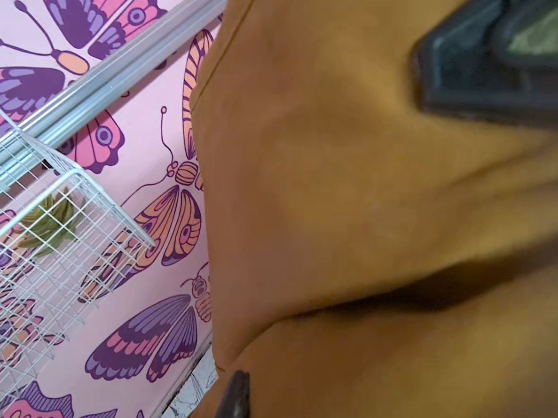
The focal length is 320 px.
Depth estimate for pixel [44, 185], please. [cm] Along the camera's viewing axis, pixel [44, 185] is 31.2 cm out.
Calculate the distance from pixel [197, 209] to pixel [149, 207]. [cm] Taking depth into account, pixel [197, 209] and pixel [149, 207] are 8.2 cm apart.
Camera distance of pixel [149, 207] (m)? From where the picture was taken, pixel [149, 207] is about 0.443 m away.
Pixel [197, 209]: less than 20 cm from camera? no
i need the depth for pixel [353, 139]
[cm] Looking through the camera, pixel [353, 139] is about 7.9 cm away.
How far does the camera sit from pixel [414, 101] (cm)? Looking through the camera, pixel [414, 101] is about 6.9 cm away.
